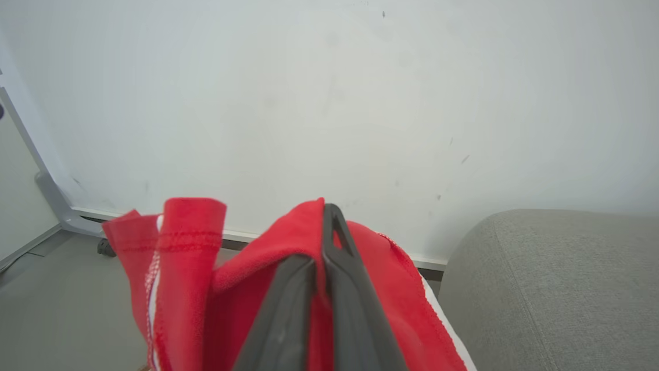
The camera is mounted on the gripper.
Prompt: How far is point <567, 164> from where the picture was taken?
Response: 511 millimeters.

Prompt: Of point <300, 118> and point <608, 362>, is the latter farther from the camera?
Response: No.

Prompt: what is distance of point <90, 248> to the camera
Response: 841 millimeters.

Prompt: What distance separates point <411, 159> from the camera?
Response: 577 millimeters.

Prompt: Okay, point <604, 141> versus point <56, 222>: which one's closer to the camera?
Response: Point <604, 141>.

